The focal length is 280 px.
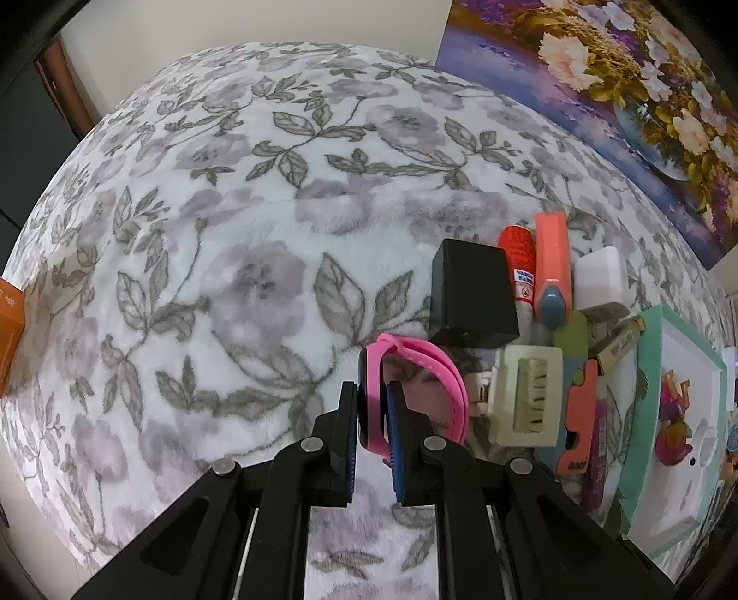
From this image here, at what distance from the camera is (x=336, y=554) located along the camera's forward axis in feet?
0.370

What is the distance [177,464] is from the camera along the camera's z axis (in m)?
0.119

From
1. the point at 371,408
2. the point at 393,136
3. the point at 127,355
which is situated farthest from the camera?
the point at 393,136

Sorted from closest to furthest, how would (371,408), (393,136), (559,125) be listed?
(371,408) < (393,136) < (559,125)

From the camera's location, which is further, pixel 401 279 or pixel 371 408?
pixel 401 279

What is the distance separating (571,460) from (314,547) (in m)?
0.150

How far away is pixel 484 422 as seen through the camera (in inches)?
5.47

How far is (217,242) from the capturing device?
157 millimetres

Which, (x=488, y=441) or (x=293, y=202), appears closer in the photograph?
(x=488, y=441)

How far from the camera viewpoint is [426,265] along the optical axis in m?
0.163

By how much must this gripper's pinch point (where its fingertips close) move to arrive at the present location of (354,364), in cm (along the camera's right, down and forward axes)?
(-0.7, -1.1, 1.4)

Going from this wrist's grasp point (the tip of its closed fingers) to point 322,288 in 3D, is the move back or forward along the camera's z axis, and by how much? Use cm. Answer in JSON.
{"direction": "forward", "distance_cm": 2.3}

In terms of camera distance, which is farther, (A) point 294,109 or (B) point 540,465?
(A) point 294,109

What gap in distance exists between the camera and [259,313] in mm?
148

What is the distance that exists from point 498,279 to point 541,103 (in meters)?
0.307

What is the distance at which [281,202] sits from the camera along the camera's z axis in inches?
6.45

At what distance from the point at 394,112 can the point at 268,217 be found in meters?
0.159

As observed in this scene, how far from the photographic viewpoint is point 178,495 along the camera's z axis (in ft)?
0.370

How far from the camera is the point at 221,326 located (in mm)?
144

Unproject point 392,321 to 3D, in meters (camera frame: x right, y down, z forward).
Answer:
(0.013, 0.002, 0.152)

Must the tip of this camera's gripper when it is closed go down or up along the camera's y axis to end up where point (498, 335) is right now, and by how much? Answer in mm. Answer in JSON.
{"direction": "up", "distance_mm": 26}

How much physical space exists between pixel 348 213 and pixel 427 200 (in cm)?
5.1

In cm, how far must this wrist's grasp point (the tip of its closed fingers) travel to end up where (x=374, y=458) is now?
3.7

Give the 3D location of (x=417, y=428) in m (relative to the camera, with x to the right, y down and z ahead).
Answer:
(0.016, 0.036, 0.087)

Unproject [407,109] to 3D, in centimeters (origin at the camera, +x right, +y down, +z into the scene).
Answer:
(3.7, -19.5, 21.2)

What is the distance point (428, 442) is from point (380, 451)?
0.042 meters

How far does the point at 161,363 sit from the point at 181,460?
5.9 centimetres
